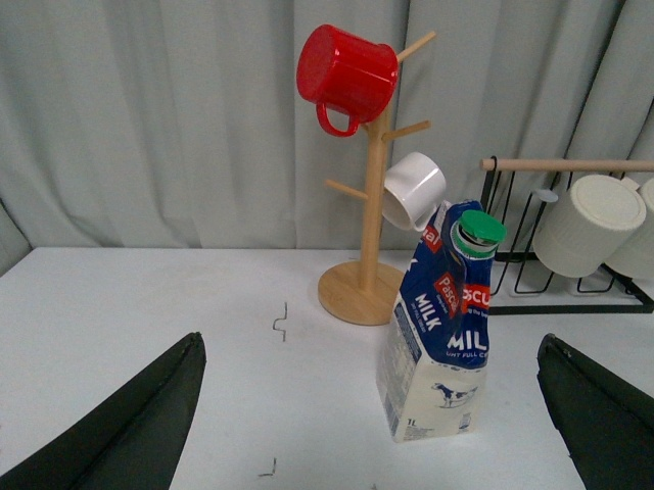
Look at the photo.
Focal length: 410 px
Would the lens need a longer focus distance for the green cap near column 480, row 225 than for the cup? no
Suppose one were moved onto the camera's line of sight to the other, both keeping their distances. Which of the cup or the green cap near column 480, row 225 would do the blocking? the green cap
